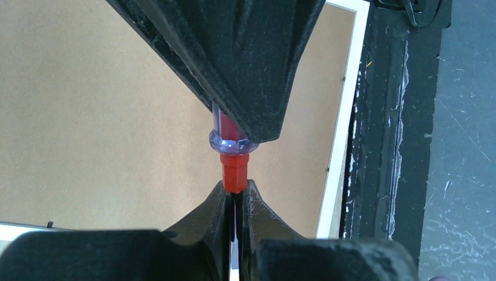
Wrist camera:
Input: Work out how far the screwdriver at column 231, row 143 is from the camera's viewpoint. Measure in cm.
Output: It's about 9.6cm away.
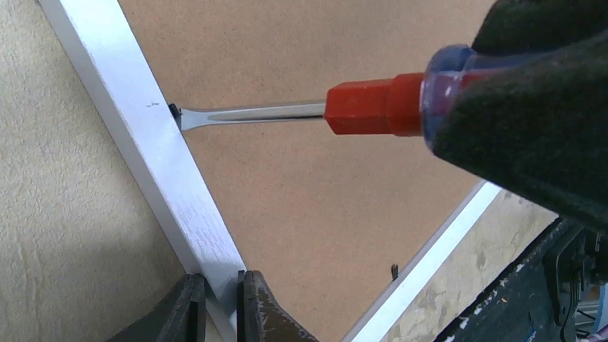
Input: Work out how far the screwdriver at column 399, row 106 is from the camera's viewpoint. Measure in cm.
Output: It's about 7.6cm away.
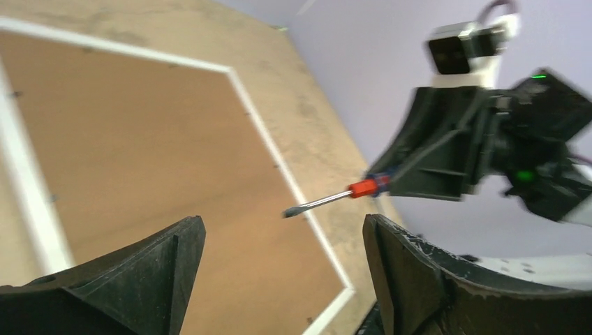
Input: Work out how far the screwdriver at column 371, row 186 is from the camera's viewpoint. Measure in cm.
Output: It's about 23.3cm away.
